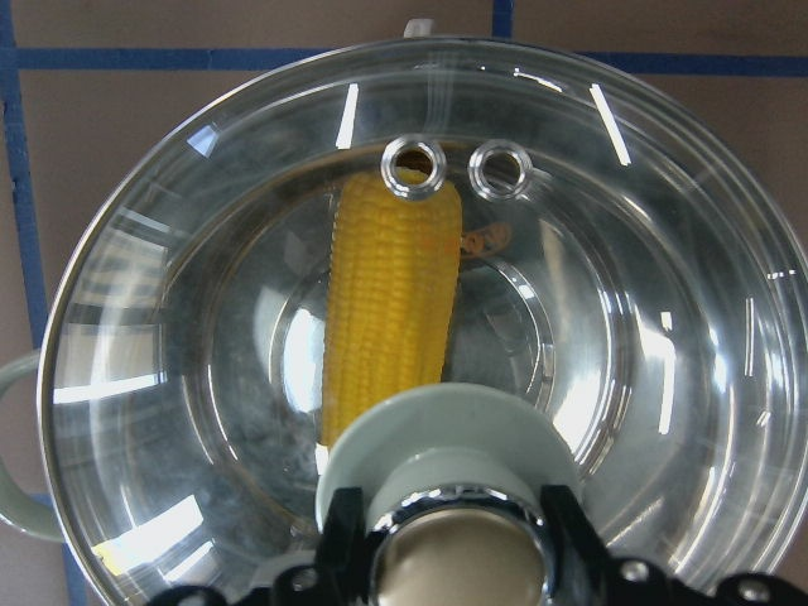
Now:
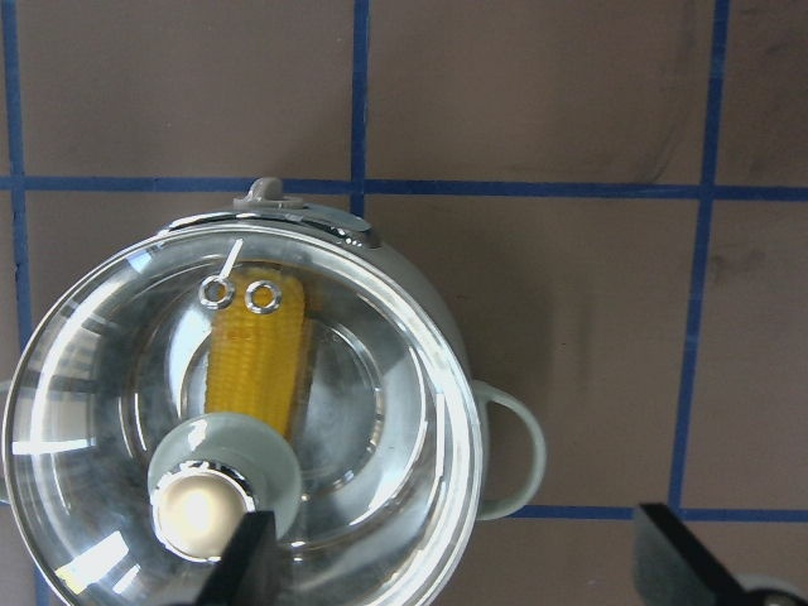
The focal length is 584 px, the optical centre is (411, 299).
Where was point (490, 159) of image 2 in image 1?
[685, 22]
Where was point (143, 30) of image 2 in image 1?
out of view
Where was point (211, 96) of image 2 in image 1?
out of view
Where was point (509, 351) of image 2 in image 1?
hidden
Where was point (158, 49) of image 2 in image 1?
out of view
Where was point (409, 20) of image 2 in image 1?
out of view
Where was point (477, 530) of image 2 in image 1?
hidden
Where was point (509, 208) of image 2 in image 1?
[705, 93]
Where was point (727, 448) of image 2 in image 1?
out of view
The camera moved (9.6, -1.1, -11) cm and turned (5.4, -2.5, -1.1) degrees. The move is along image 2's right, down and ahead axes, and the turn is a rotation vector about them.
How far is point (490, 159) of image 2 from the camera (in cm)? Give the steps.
Match in image 1: (685, 22)
Lens distortion: small
With the camera's turn undone = (685, 22) rotated by (-5.4, 2.5, 1.1) degrees = (710, 87)
Parallax in x = 710 - 490 = 220 px
Pixels from centre = 710 - 411 = 299 px
Depth = (focal length * move right - pixels from centre * move ahead) / parallax = (584 * 9.6 - 299 * (-11)) / 220 = (5606.4 - (-3289)) / 220 = 8895.4 / 220 = 40.4 cm
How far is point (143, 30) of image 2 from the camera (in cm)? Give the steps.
Match in image 1: out of view, so can't triangulate
Depth by eye: about 39.2 cm
